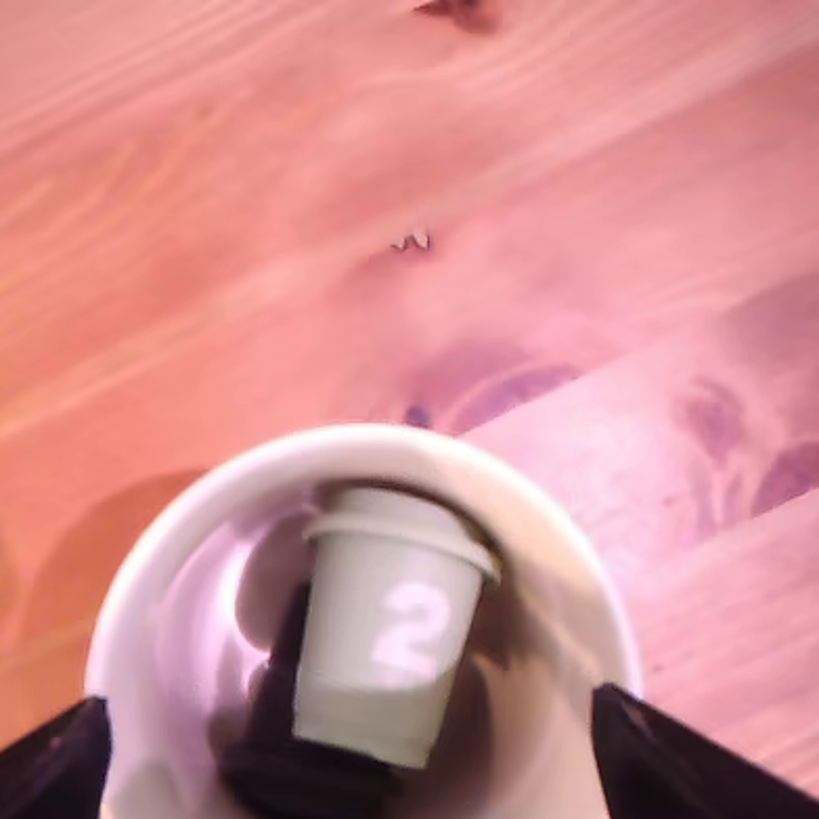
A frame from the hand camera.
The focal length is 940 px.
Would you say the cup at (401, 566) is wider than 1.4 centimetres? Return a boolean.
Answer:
true
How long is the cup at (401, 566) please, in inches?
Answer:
1.8 inches
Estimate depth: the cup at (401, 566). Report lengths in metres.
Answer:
0.160 metres
